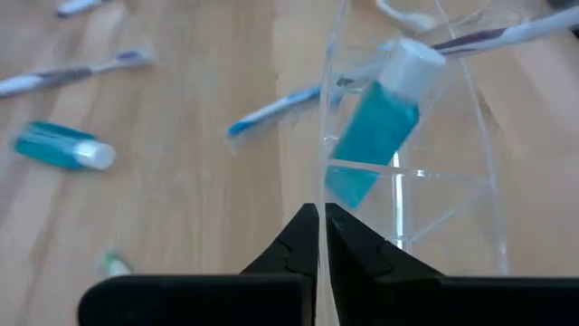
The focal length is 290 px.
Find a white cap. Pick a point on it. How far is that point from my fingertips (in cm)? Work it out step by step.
Where the fingertips would meet: at (319, 214), depth: about 10.9 cm
White cap: at (412, 69), depth: about 12.9 cm
Forward = object depth - fingertip depth = 12.9 - 10.9 = 2.0 cm
Right of the fingertips: about 4.3 cm
Down from the fingertips: about -6.1 cm
Distance = sqrt(forward^2 + right^2 + down^2) = sqrt(2.0^2 + 4.3^2 + (-6.1)^2) = 7.7 cm
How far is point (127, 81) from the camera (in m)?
0.317
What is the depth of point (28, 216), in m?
0.245
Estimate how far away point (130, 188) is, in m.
0.250
